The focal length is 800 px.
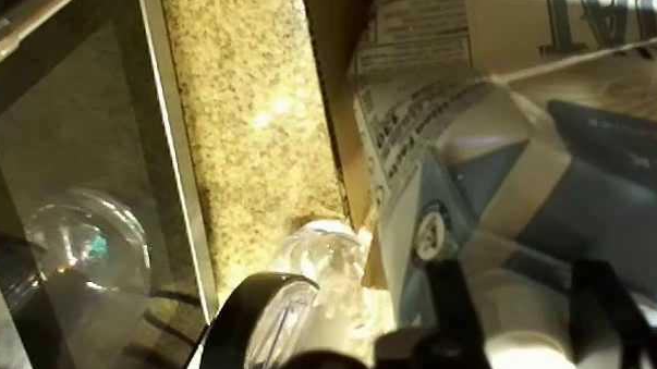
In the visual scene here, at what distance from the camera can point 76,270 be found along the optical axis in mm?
531

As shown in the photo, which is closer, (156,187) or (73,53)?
(73,53)

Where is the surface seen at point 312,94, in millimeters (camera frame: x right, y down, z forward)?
(-12, -71, 640)

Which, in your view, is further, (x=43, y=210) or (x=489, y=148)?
(x=43, y=210)

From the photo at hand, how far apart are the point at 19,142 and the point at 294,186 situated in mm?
282

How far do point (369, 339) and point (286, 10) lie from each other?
0.325m

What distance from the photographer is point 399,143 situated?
19.4 cm

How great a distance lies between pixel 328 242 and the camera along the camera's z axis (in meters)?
0.715

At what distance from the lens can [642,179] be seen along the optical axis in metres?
0.158

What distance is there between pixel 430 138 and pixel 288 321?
1.289 ft

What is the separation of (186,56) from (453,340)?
54.6 cm

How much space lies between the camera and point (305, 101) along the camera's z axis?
0.645m

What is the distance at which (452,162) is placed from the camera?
172 mm

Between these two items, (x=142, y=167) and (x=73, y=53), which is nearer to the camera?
(x=73, y=53)

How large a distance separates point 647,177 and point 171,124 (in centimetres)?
51.6

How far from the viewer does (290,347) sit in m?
0.564

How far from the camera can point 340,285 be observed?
0.730 meters

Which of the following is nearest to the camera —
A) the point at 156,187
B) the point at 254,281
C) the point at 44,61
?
the point at 44,61

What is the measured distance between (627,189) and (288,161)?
1.753ft

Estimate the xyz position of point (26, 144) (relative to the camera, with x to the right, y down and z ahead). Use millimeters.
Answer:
(-168, -22, 459)

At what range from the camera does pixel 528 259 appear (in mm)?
165

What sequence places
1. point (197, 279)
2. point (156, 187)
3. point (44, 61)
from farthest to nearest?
point (197, 279) → point (156, 187) → point (44, 61)

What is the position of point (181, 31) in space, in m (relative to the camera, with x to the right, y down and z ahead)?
(-0.112, -0.117, 0.632)
